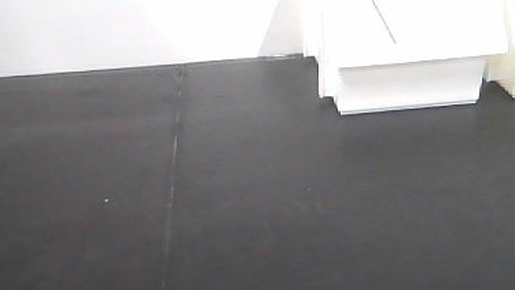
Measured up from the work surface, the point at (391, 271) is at 0 centimeters.
